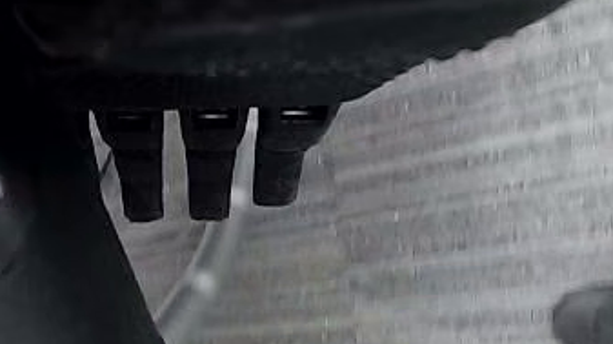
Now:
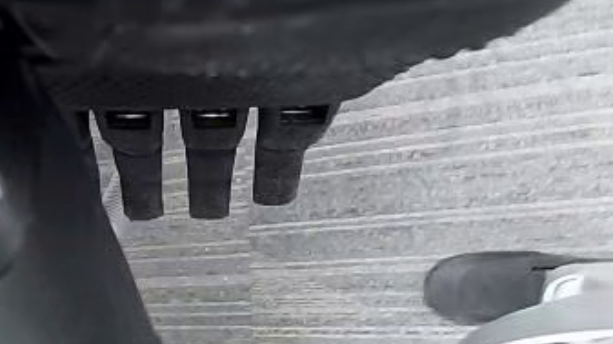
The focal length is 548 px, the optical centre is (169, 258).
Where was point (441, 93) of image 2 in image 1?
[546, 120]
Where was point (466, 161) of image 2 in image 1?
[583, 187]
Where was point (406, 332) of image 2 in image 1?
out of view
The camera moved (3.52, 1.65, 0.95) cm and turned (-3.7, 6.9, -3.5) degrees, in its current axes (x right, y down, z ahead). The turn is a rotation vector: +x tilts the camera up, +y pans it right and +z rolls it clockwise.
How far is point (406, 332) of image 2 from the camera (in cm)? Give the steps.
In image 1: out of view, so can't triangulate
Depth by eye ≈ 56.4 cm
